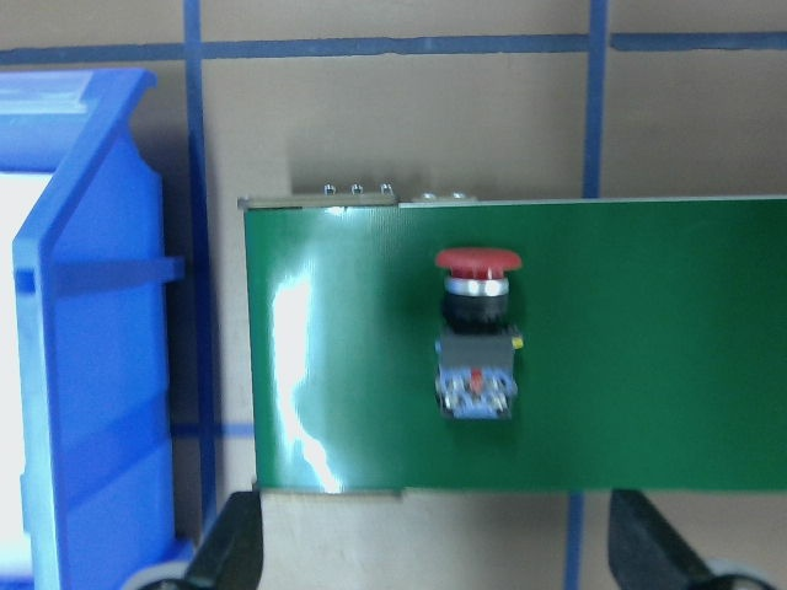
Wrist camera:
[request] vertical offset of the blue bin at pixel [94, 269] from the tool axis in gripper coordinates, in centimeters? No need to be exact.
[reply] Shift 6 cm up.
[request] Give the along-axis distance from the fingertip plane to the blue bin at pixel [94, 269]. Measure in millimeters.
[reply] Estimated 108 mm.
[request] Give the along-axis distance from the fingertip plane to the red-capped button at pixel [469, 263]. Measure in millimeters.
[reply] Estimated 121 mm.
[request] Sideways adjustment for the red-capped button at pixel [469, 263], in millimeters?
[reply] Estimate: 21 mm to the right.
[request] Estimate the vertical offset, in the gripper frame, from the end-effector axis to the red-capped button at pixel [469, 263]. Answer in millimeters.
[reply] Move 60 mm up.
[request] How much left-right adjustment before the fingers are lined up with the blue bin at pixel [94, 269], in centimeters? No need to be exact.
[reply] Should be 15 cm to the left.
